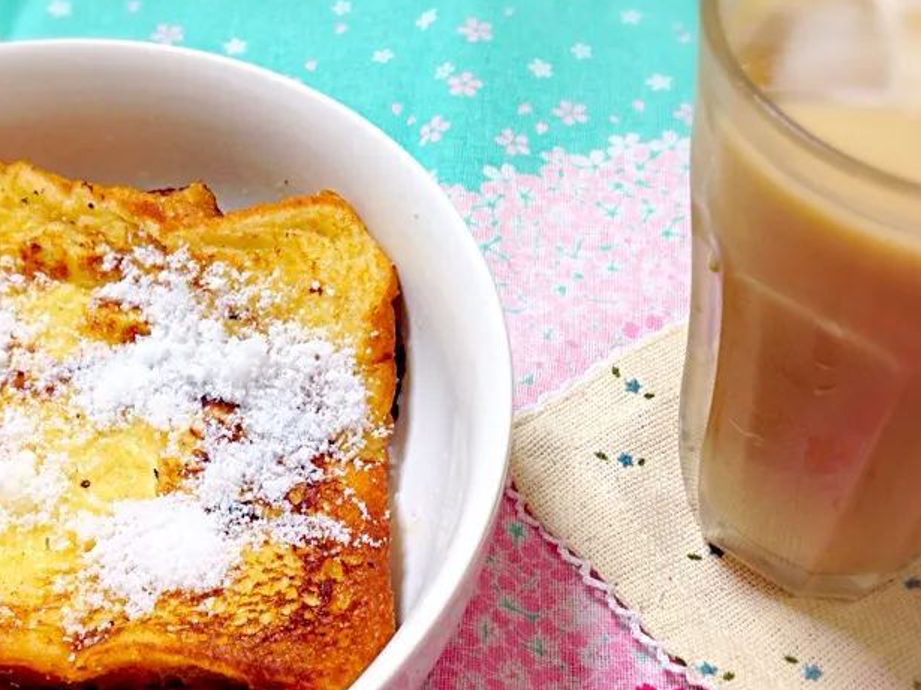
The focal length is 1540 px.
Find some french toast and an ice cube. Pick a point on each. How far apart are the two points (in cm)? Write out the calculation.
French toast: pixel (62, 436), depth ~ 27.2 cm
Ice cube: pixel (821, 50), depth ~ 22.7 cm
Gap across the image ~ 13.2 cm
Depth gap = 27.2 - 22.7 = 4.5 cm
Total distance = sqrt(gap across the image**2 + depth gap**2) = sqrt(13.2**2 + 4.5**2) = 13.9 cm
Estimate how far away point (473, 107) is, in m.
0.358
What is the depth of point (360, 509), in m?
0.268
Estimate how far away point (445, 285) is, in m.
0.274
